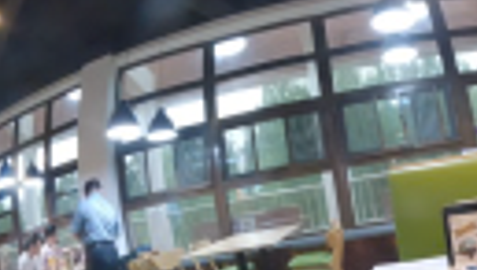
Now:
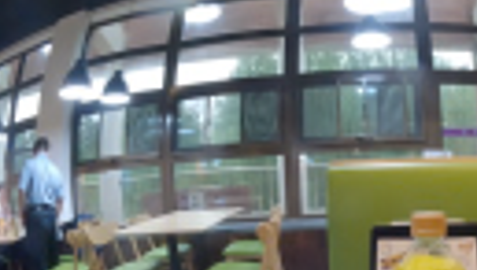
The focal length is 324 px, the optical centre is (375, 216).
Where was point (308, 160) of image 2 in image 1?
[353, 175]
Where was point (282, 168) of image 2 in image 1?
[331, 184]
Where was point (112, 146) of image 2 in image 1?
[160, 180]
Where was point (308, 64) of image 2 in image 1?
[342, 83]
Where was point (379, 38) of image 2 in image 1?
[405, 52]
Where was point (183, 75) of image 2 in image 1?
[223, 107]
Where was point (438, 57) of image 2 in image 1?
[461, 61]
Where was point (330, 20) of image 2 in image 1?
[355, 39]
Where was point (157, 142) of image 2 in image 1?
[208, 172]
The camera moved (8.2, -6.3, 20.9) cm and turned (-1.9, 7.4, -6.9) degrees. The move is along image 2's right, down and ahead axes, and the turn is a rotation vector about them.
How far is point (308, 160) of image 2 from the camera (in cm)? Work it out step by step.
Same point in image 1: (353, 175)
Lens distortion: small
Without the rotation = (353, 175) rotated by (1.9, -7.4, 6.9) degrees = (316, 158)
Parallax in x = 316 - 308 = 8 px, too small to triangulate
Depth by eye ≈ 297.7 cm
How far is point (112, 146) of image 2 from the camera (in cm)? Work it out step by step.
Same point in image 1: (160, 180)
Lens distortion: too large to triangulate
Depth by eye ≈ 260.4 cm
